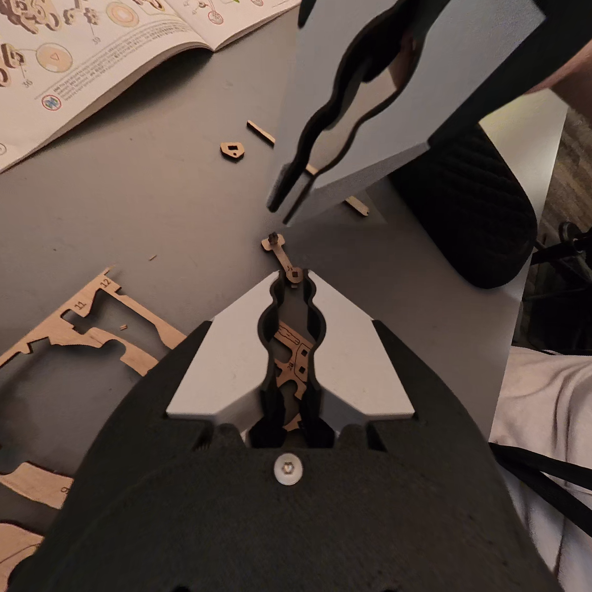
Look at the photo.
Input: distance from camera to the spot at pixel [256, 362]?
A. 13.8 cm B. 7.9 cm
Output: B. 7.9 cm
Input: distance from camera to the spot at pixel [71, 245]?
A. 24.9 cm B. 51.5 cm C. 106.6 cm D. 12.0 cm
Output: D. 12.0 cm
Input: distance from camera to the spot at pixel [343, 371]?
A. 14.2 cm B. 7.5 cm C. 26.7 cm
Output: B. 7.5 cm
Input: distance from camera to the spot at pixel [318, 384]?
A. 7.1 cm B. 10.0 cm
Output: A. 7.1 cm
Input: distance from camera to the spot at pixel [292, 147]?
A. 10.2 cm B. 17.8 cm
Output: A. 10.2 cm
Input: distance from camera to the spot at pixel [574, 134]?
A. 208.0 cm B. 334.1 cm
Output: A. 208.0 cm
